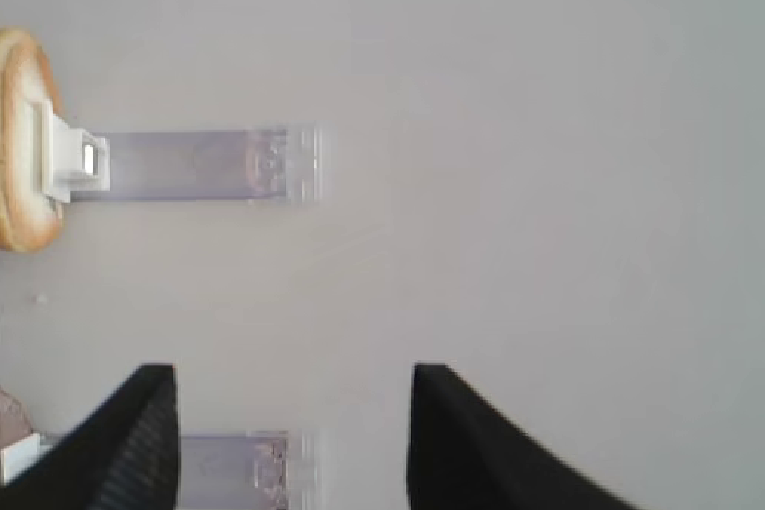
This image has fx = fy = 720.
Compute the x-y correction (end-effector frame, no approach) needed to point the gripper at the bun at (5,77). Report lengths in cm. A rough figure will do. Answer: left 11 centimeters; up 3 centimeters
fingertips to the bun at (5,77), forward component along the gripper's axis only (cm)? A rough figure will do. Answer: approximately 17 centimeters
